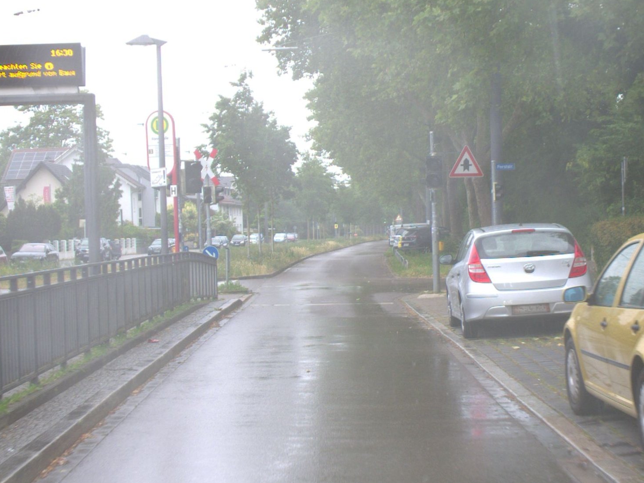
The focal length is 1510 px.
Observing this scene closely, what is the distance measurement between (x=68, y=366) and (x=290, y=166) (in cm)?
4779

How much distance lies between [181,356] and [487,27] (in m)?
11.2

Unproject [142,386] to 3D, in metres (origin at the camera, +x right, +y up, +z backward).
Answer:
(-1.68, -1.35, -14.13)

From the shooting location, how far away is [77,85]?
658 inches

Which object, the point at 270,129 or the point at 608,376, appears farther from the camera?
the point at 270,129

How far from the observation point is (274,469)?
31.9 ft

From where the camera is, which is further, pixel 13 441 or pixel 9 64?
pixel 9 64

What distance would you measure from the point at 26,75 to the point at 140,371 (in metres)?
3.63

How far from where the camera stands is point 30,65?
1652cm

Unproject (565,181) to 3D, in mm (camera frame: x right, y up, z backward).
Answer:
(9501, 2305, -58720)

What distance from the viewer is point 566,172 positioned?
59549 millimetres

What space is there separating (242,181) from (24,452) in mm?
39960

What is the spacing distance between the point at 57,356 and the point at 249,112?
42.7 metres

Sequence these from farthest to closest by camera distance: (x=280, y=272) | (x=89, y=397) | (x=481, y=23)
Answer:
(x=280, y=272) > (x=481, y=23) > (x=89, y=397)

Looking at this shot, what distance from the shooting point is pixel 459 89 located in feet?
103

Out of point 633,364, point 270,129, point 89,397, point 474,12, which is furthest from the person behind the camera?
point 270,129

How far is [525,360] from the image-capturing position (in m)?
16.7

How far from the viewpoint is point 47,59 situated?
16.6m

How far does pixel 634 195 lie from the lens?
164 feet

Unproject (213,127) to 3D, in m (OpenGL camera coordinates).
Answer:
(-3.56, 3.70, -49.47)

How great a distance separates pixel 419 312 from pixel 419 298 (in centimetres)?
437

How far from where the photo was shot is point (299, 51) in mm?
53631

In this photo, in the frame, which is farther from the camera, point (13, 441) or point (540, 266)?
point (540, 266)
